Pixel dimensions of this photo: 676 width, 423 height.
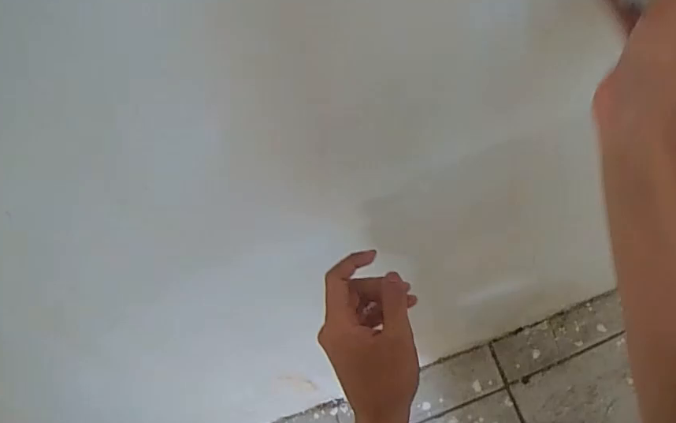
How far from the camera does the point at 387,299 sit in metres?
0.36

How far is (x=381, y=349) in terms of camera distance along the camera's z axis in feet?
1.12

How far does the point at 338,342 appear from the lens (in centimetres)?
35.2

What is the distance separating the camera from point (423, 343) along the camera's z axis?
76.9cm
